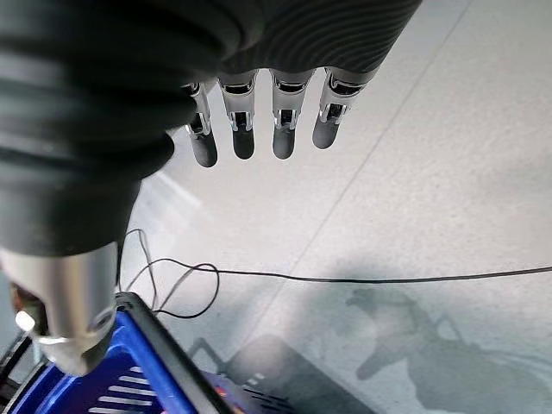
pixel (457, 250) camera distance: 0.45 metres
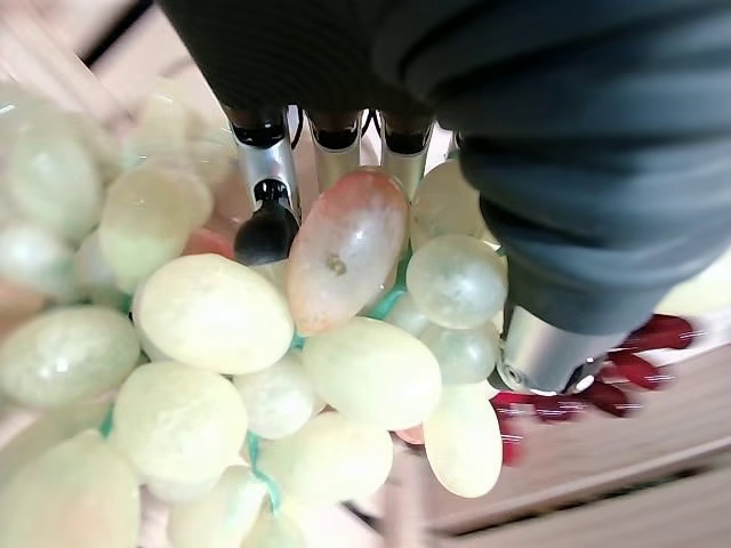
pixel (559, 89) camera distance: 0.04 metres
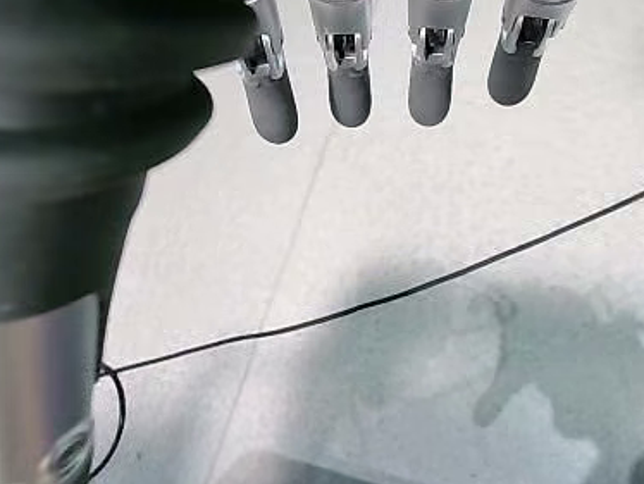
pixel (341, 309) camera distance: 0.57 metres
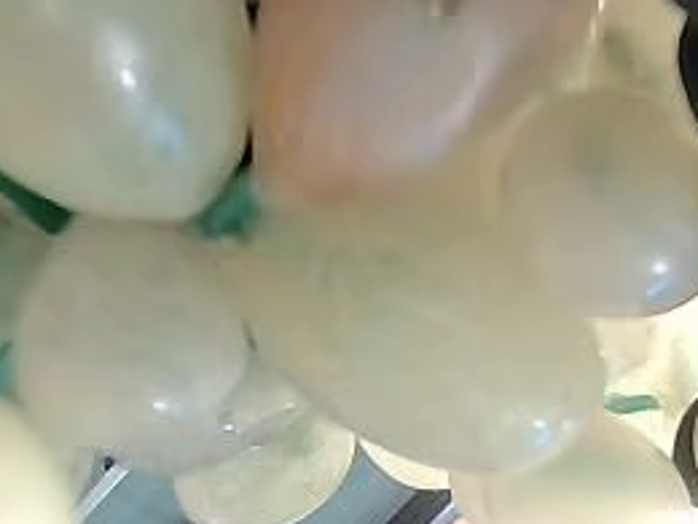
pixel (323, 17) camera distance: 0.08 metres
